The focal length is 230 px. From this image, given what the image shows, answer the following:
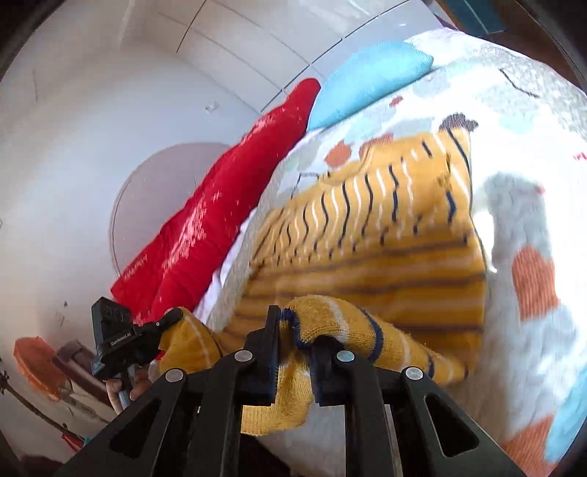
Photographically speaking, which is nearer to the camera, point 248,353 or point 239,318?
point 248,353

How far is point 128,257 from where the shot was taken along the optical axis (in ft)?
3.92

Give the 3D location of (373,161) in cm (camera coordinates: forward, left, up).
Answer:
(32.4, -13.5, 14.6)

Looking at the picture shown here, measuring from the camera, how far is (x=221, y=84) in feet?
6.34

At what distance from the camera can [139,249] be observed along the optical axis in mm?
1254

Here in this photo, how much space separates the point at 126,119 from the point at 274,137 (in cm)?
150.9

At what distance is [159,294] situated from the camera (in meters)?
0.63

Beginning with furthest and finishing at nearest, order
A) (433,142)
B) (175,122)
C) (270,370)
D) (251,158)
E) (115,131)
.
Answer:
(175,122) → (115,131) → (251,158) → (433,142) → (270,370)

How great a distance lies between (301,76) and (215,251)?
2.02 meters

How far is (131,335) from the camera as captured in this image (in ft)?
0.71

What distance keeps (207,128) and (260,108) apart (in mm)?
757

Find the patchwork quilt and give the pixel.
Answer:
[531,154]

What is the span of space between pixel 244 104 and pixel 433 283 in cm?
267.2

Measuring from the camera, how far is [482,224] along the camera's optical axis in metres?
0.15

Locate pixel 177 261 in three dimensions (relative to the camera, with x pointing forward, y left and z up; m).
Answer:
(0.668, 0.364, -0.028)

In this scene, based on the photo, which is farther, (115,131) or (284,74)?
(284,74)

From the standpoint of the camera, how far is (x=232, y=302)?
48.2cm

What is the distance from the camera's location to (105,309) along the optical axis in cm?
25.1
